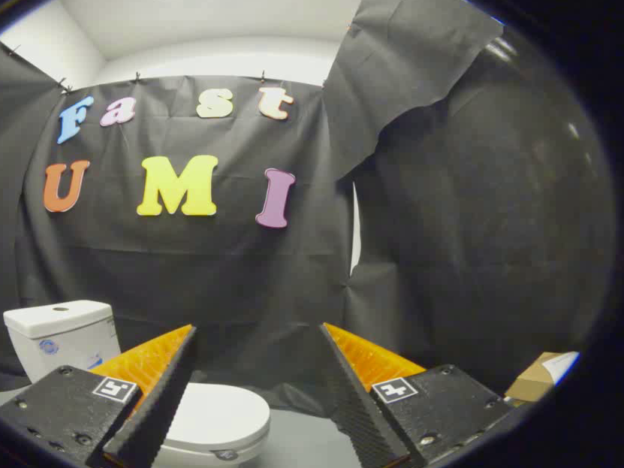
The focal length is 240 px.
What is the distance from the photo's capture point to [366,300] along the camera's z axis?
0.850 m

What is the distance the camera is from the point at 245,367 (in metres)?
1.033

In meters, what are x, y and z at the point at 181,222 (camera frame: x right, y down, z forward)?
(-0.566, -0.058, 0.948)

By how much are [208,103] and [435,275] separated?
4.181ft

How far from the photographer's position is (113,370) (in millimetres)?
65

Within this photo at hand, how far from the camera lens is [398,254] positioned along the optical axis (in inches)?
28.10

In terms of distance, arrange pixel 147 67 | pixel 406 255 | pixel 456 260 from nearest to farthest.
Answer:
pixel 456 260
pixel 406 255
pixel 147 67

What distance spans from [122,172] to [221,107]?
0.613 metres

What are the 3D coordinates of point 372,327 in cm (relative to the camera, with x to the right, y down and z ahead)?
(22.6, 36.4, 76.7)

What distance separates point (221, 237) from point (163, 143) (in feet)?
1.944

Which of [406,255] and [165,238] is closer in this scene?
[406,255]

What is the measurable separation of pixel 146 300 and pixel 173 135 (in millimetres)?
923

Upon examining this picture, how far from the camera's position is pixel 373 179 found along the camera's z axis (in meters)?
0.826

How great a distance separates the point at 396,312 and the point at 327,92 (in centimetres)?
120.1

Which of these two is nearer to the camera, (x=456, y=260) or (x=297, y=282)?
(x=456, y=260)

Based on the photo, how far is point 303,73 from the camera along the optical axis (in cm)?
116.0

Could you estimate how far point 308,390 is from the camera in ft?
3.262

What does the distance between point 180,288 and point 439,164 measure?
111.9 cm

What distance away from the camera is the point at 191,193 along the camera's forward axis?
0.944m

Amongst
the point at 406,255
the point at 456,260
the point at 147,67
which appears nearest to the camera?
the point at 456,260

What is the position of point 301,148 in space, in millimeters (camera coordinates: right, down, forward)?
(-36, -475, 1111)

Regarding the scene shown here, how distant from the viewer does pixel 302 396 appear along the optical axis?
3.201 feet
